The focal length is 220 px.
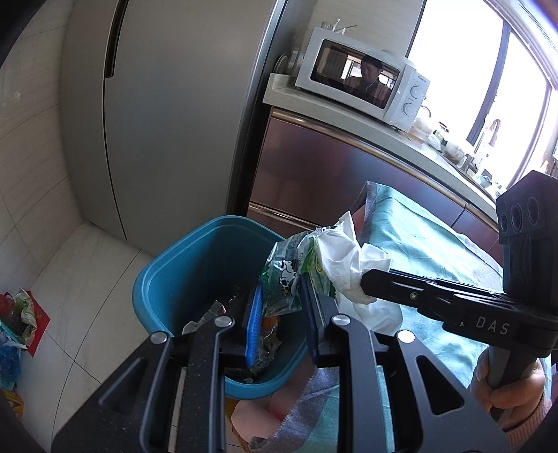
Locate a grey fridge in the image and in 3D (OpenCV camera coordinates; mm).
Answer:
(167, 105), at (-289, -310, 431)

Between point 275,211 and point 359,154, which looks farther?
point 275,211

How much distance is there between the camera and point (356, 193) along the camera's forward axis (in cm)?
60.7

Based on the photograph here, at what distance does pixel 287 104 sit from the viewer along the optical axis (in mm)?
482

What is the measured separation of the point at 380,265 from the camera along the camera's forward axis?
0.14m

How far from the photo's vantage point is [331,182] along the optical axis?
601mm

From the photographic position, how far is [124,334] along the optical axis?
605mm

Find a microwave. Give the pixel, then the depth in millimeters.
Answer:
(363, 77), 542 millimeters

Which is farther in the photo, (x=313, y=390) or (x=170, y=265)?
(x=170, y=265)

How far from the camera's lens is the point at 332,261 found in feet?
0.45

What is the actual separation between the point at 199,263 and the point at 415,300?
0.859 ft

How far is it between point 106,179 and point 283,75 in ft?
2.46

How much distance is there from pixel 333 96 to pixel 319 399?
754mm

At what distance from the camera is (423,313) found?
3.74 inches

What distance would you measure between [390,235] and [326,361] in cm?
24.7

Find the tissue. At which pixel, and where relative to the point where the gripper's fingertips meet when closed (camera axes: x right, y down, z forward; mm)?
[345,258], offset (44, -13, 8)

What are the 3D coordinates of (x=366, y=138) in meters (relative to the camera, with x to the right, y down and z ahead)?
(0.222, -0.229, 0.498)

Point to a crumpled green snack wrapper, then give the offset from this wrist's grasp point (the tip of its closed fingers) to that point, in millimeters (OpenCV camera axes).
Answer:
[284, 275], offset (2, -6, -9)

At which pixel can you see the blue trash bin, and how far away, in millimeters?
(195, 251), 264 millimeters

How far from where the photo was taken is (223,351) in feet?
0.22

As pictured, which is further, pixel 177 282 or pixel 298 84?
pixel 298 84

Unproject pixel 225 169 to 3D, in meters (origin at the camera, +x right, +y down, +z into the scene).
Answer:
(-0.145, -0.148, 0.532)
